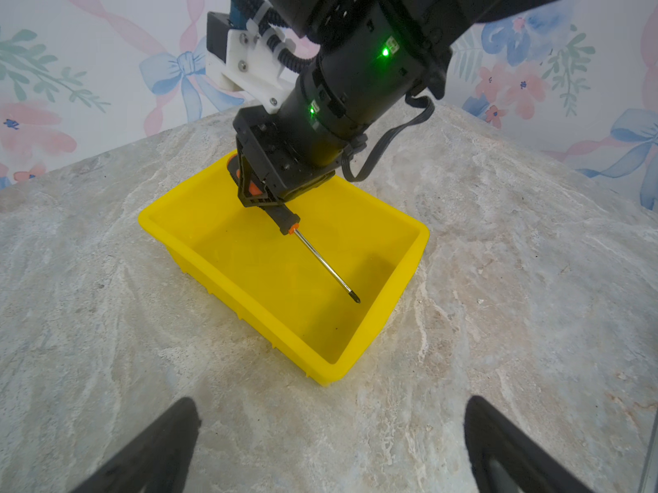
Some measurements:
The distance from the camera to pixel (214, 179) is 31.8 cm.
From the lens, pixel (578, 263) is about 37.8 cm away.
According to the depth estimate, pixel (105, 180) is 39.7 cm from the camera.
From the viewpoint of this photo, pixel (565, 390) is 28.0 cm away.
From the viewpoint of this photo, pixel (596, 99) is 49.5 cm away.
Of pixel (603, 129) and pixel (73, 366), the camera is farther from pixel (603, 129).
